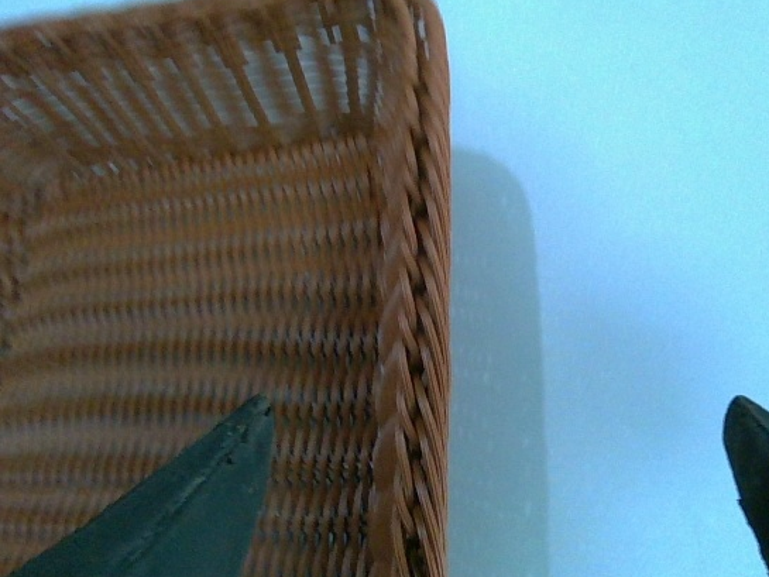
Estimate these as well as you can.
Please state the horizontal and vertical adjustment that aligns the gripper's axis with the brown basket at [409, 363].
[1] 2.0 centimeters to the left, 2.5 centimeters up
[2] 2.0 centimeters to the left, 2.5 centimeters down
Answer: 2
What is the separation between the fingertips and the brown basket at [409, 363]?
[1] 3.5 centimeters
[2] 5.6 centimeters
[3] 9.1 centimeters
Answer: 2
